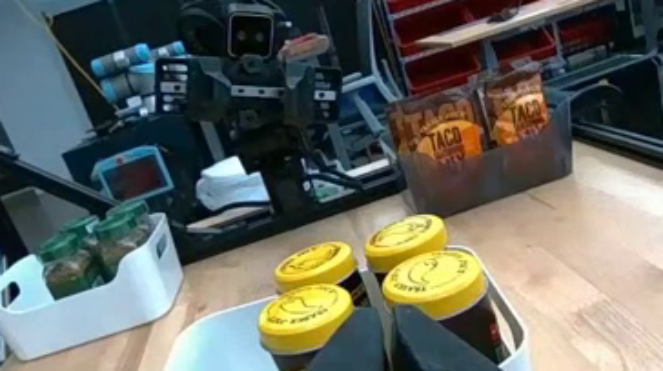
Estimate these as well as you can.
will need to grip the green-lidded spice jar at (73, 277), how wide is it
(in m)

Approximately 0.050 m.

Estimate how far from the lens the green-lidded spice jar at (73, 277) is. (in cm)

It's 60.8 cm away.

